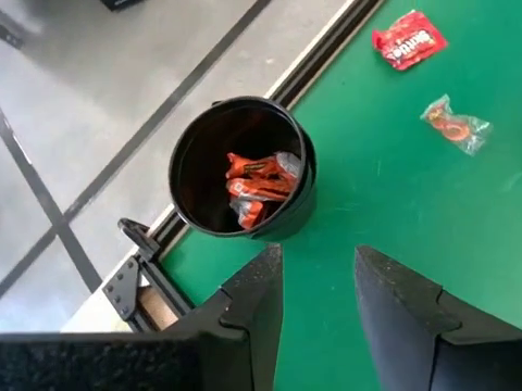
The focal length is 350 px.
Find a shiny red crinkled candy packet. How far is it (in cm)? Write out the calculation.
Location: (411, 41)
Edges: (381, 54), (434, 26)
Size in the image = √((434 − 381)² + (54 − 26)²) = 60 px
Real size ≈ 7.7 cm
Distance from the camera = focal length × real size ÷ size in the image = 350 × 7.7 ÷ 60 = 44.9 cm
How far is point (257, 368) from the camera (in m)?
0.06
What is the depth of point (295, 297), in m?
0.40
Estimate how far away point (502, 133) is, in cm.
38.4
